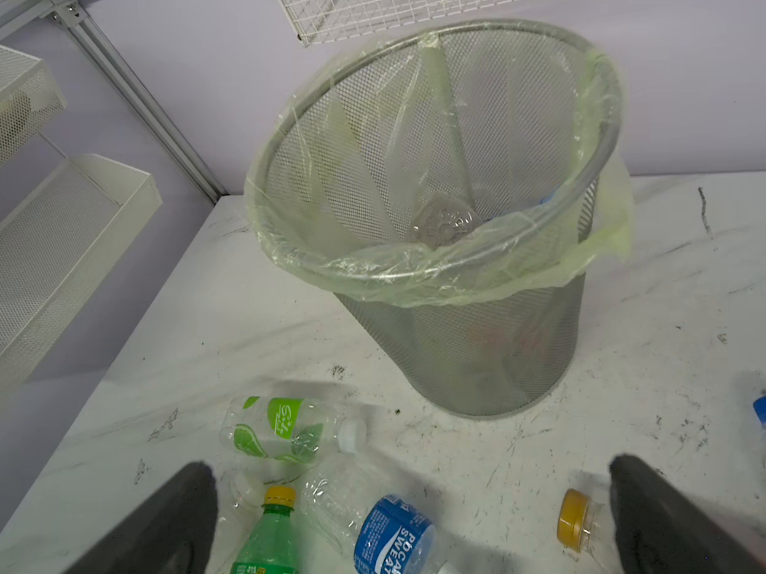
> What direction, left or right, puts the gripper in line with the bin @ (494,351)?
Looks like right.
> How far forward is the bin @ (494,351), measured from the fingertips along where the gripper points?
About 18.5 centimetres.
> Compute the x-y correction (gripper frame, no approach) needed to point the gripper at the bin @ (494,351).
Move the gripper 6.9 centimetres to the right and 12.4 centimetres down.
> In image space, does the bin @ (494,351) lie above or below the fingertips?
In the photo, the bin @ (494,351) is above the fingertips.
